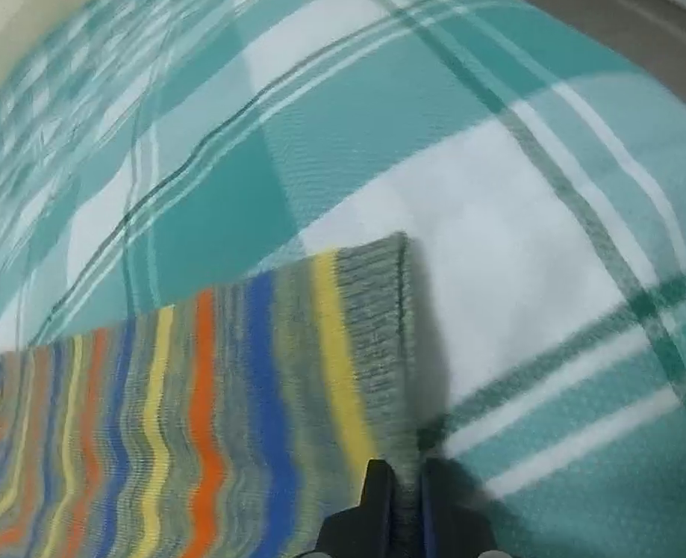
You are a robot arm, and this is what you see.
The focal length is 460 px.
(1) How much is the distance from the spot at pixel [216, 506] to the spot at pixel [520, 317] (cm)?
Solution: 11.2
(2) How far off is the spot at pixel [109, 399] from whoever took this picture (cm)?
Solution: 19.0
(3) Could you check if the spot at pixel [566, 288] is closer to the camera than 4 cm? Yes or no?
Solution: No
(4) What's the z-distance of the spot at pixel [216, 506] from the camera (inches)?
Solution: 5.3
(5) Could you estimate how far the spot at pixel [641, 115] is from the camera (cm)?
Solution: 11.9
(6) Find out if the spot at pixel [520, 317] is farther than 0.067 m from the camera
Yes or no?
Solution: Yes
